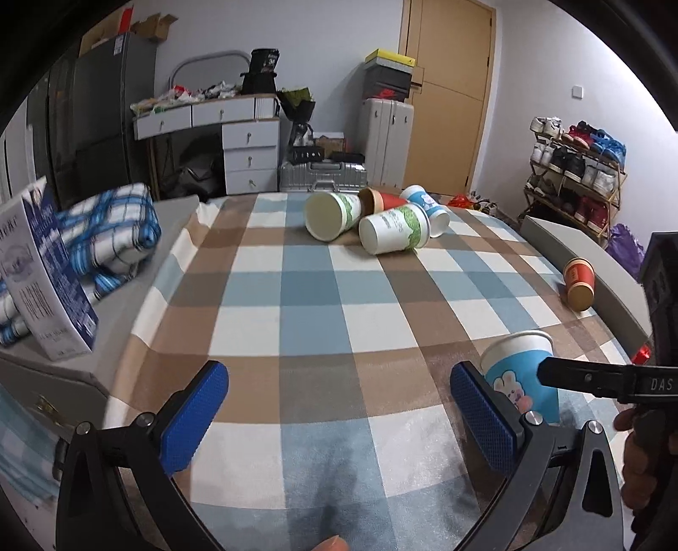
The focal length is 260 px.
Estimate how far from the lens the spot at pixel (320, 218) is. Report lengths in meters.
0.368 m
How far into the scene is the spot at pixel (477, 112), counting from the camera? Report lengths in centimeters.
171.0 cm
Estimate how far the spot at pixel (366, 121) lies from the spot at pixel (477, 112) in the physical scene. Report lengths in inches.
49.4 in
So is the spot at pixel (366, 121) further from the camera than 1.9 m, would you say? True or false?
false
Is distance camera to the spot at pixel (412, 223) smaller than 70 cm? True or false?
true
